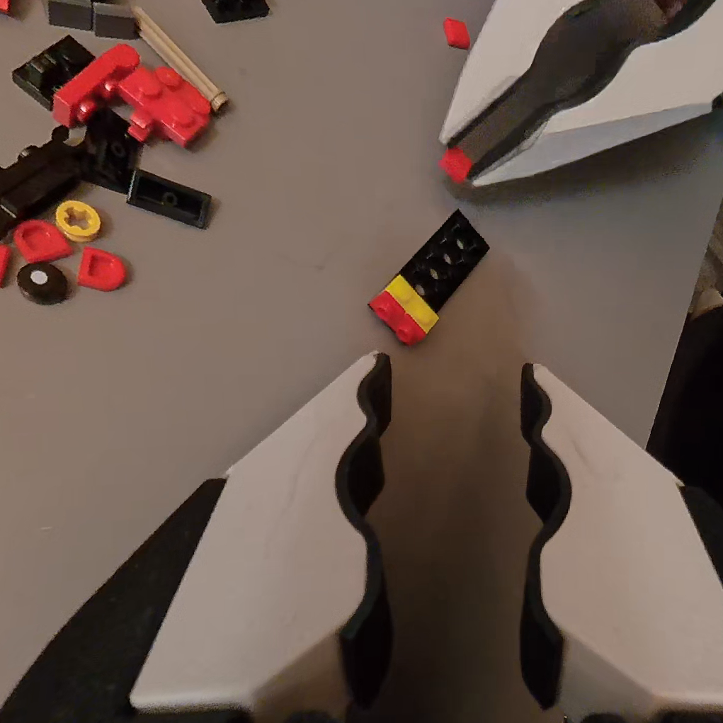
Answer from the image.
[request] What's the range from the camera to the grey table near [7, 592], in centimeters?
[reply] 11.2 cm
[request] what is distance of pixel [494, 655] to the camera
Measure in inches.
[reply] 5.8 in
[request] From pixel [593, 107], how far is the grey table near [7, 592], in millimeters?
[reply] 164 mm
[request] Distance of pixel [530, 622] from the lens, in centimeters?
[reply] 7.1 cm
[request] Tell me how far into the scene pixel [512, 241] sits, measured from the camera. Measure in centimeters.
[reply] 19.6 cm
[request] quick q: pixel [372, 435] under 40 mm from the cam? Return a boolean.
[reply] False
